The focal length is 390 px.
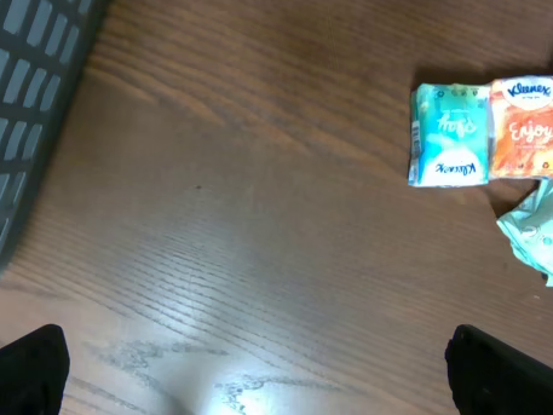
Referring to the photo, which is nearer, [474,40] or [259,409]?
[474,40]

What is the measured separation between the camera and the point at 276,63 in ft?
1.04

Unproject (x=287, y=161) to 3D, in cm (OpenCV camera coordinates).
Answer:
(0.8, -3.7, 32.3)

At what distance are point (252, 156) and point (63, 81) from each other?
152 millimetres

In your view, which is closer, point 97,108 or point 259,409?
point 97,108

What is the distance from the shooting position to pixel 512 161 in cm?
29.4

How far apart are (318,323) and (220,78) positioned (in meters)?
0.22

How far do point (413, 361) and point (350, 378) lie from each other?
0.181 ft

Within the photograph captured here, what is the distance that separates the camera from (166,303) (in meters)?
0.33

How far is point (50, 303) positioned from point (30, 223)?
71 mm

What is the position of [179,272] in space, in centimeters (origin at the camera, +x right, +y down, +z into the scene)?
(-8.2, 5.5, 32.8)

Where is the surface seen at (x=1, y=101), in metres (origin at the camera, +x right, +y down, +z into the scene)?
(-0.155, -0.060, 0.211)

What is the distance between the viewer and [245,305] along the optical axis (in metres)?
0.33

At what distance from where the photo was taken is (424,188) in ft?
1.07

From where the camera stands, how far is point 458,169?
29.5 centimetres

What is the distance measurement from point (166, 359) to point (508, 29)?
0.39m

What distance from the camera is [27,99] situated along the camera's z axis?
0.24 metres

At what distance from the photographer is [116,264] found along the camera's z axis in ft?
1.07

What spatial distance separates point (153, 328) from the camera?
0.33 m

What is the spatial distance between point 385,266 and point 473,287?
0.08 metres
